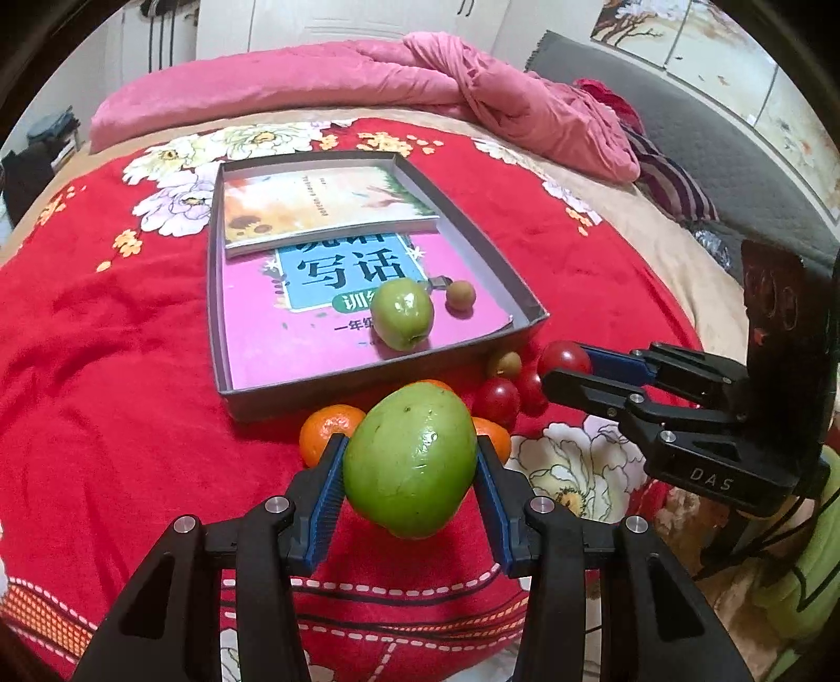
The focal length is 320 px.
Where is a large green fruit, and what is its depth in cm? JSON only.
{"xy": [409, 458], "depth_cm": 9.0}
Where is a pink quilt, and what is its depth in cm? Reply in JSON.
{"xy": [517, 100], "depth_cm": 50.7}
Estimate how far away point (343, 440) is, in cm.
11.3
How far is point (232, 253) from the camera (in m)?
0.23
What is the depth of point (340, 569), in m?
0.14
